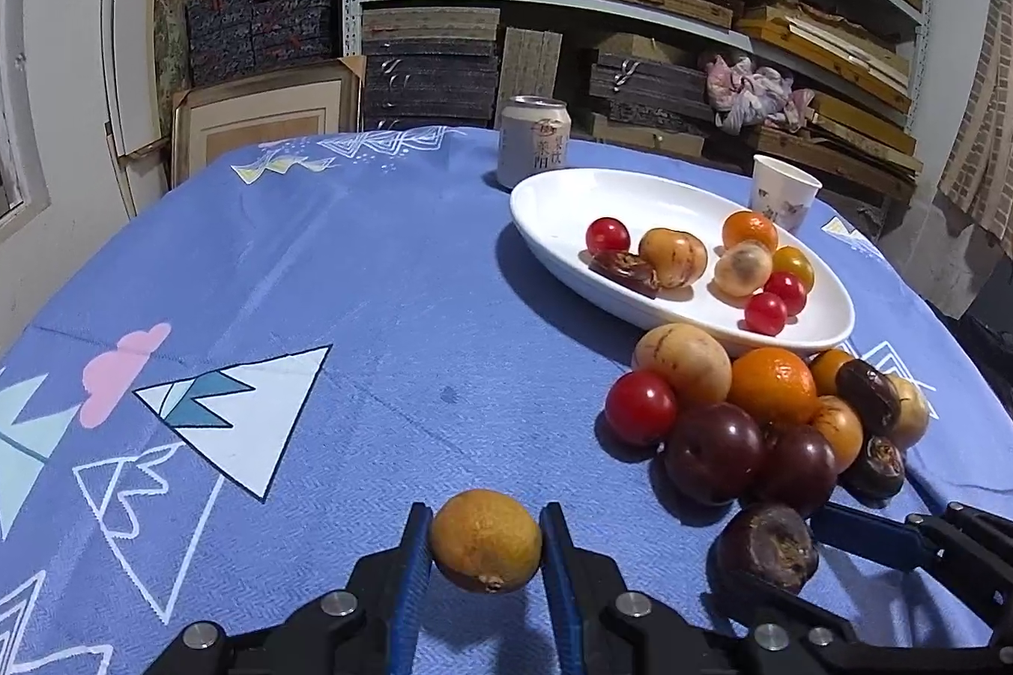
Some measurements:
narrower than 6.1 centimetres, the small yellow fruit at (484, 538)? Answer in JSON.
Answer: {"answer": true}
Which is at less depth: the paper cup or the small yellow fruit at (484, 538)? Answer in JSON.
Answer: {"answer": "small yellow fruit"}
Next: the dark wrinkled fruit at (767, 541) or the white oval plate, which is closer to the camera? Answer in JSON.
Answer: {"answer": "dark wrinkled fruit"}
